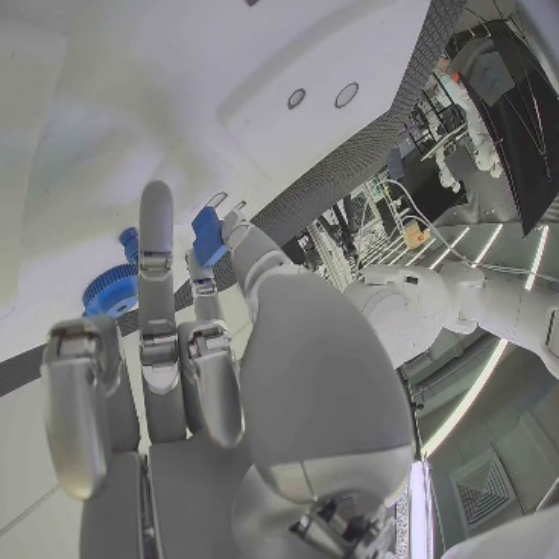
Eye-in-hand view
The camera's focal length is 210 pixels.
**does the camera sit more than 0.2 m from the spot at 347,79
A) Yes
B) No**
B)

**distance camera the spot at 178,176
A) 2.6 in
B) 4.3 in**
B)

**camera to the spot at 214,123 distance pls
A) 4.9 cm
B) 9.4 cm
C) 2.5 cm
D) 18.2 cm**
B)

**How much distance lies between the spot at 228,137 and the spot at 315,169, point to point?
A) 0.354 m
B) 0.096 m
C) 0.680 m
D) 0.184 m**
D)

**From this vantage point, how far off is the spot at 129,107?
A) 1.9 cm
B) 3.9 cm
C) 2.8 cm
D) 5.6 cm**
D)

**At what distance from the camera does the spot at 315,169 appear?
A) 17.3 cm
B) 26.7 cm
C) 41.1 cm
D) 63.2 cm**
B)

